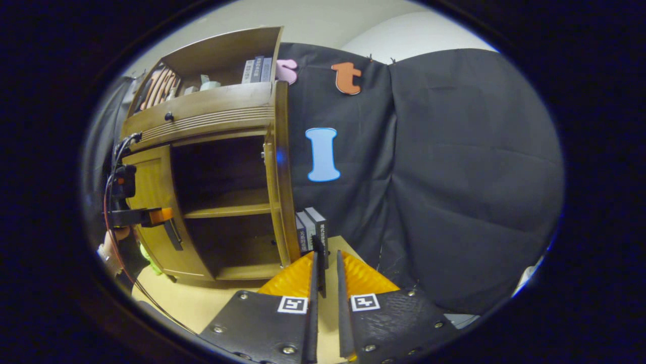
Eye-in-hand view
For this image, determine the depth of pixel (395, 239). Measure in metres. 1.009 m.
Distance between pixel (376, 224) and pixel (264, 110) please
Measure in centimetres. 100.0 cm.
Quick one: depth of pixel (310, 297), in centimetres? 7.0 cm.
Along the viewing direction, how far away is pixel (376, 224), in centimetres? 103.5 cm.
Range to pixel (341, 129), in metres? 0.823 m.
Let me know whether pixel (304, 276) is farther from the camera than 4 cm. Yes.
